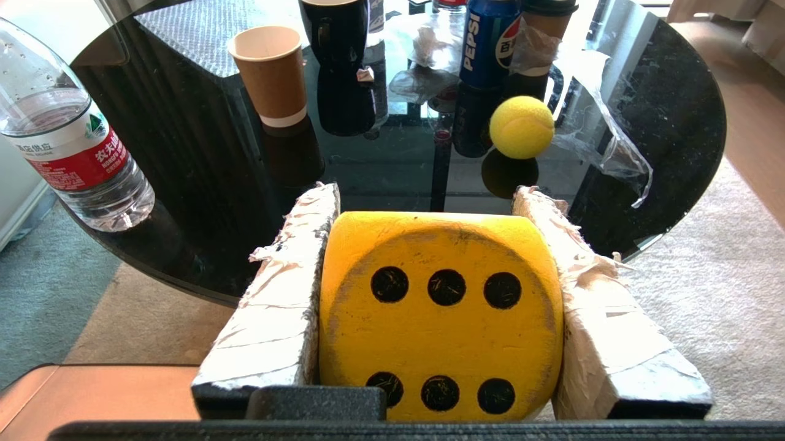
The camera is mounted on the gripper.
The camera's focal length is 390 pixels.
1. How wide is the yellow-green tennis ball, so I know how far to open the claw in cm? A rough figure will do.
6cm
